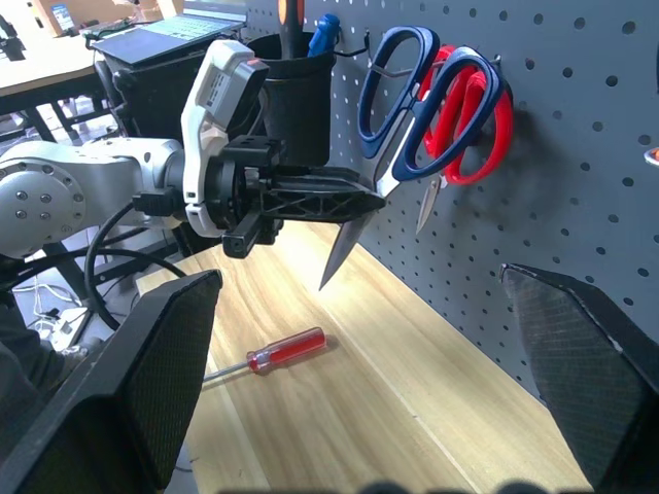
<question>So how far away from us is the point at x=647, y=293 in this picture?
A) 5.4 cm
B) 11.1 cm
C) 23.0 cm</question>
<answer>C</answer>
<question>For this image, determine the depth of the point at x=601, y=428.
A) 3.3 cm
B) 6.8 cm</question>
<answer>B</answer>
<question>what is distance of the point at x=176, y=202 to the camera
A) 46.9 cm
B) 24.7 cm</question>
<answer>B</answer>
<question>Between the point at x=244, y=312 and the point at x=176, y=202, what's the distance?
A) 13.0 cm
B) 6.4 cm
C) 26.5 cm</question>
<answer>C</answer>
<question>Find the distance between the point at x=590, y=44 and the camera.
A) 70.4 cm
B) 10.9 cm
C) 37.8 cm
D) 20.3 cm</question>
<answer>D</answer>
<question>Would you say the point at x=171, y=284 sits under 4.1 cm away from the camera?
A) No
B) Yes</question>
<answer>A</answer>
